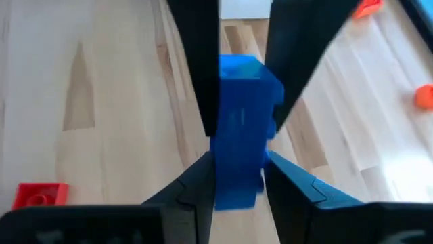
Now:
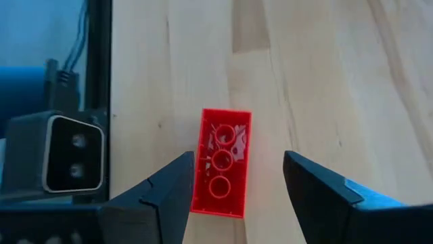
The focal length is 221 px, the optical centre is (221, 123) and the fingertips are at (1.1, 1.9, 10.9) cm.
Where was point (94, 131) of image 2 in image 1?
out of view
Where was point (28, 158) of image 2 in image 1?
out of view
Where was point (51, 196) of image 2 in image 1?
out of view
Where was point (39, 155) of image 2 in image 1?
out of view
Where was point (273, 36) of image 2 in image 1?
[98, 118]
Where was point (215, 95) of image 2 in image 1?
[40, 164]
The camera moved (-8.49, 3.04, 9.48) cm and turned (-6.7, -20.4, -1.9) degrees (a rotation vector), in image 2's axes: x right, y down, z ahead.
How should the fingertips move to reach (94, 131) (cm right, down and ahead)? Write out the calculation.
Same point in image 1: out of view, so can't triangulate
Depth by eye ~ 14.5 cm
Right of the camera = (x - centre x) * depth / focal length = (94 - 221) * 14.5 / 221 = -8.3 cm
Down from the camera = (y - centre y) * depth / focal length = (131 - 123) * 14.5 / 221 = 0.5 cm
From the fingertips = (right, down, depth) - fingertips = (-8.3, 0.5, 14.5) - (1.1, 1.9, 10.9) = (-9.4, -1.4, 3.6) cm
If I closed now, would that point be between the fingertips? no
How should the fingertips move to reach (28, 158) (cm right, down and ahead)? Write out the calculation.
Same point in image 1: out of view, so can't triangulate
Depth by eye ~ 11.1 cm
Right of the camera ~ -9.9 cm
Down from the camera ~ 1.8 cm
From the fingertips = (right, down, depth) - fingertips = (-9.9, 1.8, 11.1) - (1.1, 1.9, 10.9) = (-11.0, -0.1, 0.2) cm
If I closed now, would that point be between the fingertips? no
